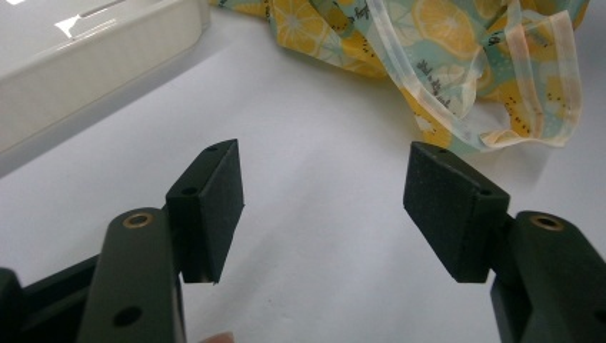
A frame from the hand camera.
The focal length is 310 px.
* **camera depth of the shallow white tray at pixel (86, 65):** 0.16 m
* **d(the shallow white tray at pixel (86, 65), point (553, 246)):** 0.20 m
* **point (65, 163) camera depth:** 0.16 m
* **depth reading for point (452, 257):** 0.09 m
